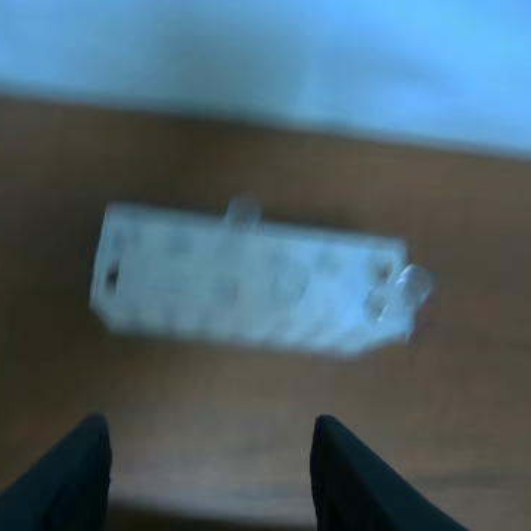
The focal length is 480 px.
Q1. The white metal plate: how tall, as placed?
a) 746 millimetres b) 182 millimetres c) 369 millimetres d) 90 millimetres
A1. d)

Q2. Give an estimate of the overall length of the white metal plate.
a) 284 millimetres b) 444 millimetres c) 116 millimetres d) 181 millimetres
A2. d)

